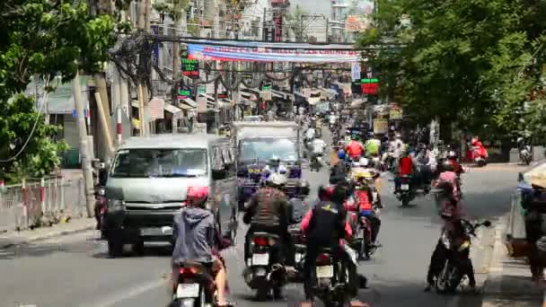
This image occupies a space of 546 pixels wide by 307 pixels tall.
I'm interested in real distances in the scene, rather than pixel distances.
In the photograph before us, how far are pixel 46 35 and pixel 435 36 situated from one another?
11800mm

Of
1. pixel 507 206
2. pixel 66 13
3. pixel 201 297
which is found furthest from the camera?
pixel 507 206

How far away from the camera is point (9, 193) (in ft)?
85.6

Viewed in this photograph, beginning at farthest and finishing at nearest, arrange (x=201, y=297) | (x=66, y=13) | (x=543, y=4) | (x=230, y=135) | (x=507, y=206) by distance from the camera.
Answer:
(x=230, y=135)
(x=507, y=206)
(x=66, y=13)
(x=543, y=4)
(x=201, y=297)

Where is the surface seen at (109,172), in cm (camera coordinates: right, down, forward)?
(-300, 35, 2141)

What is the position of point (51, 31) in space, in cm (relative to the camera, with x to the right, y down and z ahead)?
(-379, -208, 2002)

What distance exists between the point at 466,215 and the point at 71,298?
1652 cm

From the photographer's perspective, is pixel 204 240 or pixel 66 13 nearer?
pixel 204 240

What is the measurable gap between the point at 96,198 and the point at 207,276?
18.0 meters

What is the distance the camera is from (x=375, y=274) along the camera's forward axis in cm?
1820

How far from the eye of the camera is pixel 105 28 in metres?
20.5

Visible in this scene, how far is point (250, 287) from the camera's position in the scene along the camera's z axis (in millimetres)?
14727

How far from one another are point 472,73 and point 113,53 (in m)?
12.9

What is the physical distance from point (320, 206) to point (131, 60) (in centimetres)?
2598

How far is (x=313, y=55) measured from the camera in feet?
175

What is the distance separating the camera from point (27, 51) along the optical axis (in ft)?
65.2

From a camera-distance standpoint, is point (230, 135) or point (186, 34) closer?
point (230, 135)

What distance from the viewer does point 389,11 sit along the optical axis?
33.0m

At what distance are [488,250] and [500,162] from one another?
3399 centimetres

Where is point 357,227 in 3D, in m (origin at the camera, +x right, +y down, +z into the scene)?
(1.35, 1.18, 18.62)

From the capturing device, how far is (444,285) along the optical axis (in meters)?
16.0

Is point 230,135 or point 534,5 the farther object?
point 230,135

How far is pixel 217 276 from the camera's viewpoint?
36.4ft
